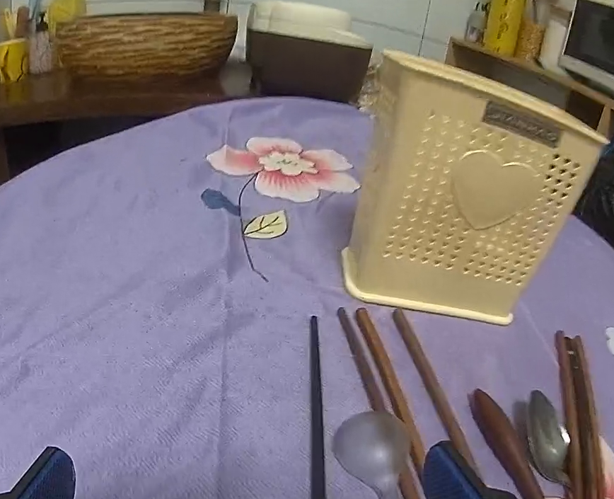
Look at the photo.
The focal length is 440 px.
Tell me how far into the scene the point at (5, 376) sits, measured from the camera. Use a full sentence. From the viewpoint of this photo, the point at (5, 376) is 6.9 inches away.
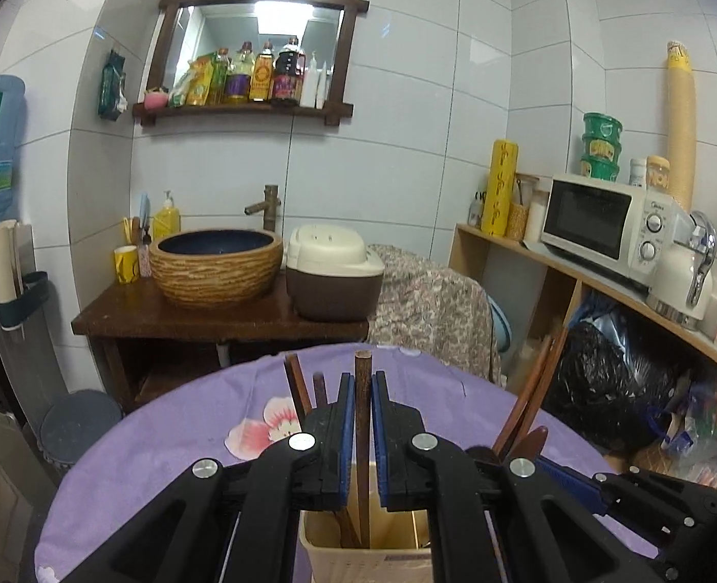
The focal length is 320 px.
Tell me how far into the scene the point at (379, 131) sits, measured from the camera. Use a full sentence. From the viewpoint of this photo, the point at (379, 131) is 41.0 inches away.
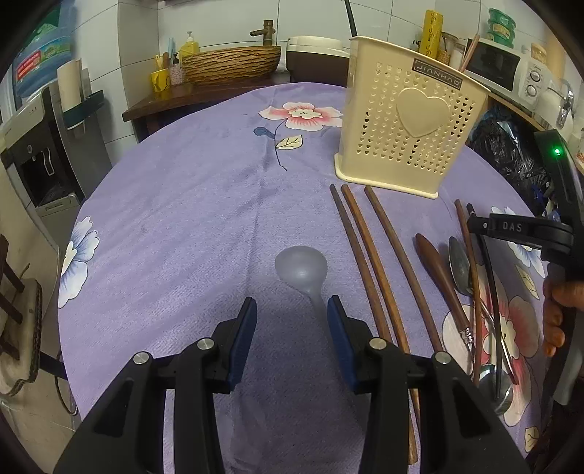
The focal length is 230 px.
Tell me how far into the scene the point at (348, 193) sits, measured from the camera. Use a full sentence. From the viewpoint of this photo, the point at (348, 193) is 8.3 inches away.
